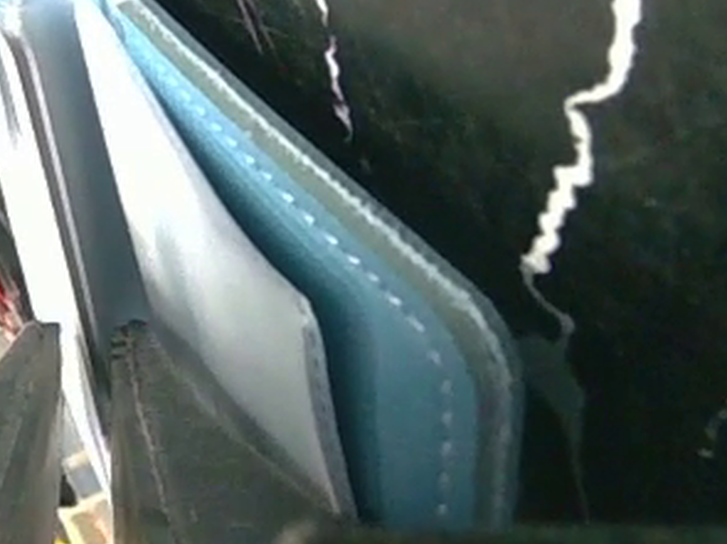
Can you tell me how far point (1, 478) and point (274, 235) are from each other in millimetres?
32

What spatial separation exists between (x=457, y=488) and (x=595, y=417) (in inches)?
0.60

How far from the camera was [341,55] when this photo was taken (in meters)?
0.081

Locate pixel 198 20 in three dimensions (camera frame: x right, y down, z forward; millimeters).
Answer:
(-16, -25, 105)

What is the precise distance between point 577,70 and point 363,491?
0.051 metres

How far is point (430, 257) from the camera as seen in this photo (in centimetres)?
8.1

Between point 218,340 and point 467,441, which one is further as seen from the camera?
point 218,340

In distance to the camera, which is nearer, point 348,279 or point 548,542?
point 548,542

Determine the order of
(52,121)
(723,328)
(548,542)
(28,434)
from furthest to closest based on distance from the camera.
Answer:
(52,121), (28,434), (723,328), (548,542)

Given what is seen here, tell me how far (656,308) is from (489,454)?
0.023 meters

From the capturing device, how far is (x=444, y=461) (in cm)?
8.5

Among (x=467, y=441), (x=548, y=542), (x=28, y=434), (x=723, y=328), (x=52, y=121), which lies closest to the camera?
(x=548, y=542)

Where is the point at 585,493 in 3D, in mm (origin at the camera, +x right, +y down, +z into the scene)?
(14, 15, 81)

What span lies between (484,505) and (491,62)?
0.035 m

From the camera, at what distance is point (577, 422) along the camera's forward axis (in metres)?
0.076

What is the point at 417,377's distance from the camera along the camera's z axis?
0.084 meters

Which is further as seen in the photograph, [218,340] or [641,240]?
[218,340]

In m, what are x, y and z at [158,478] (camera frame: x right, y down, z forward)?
(-0.017, 0.017, 0.089)

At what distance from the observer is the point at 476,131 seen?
0.070m

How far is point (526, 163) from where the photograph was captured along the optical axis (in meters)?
0.067

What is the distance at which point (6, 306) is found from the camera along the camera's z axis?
52.0 cm

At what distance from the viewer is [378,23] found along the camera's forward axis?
0.074 m

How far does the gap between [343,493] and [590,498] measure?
0.024 metres
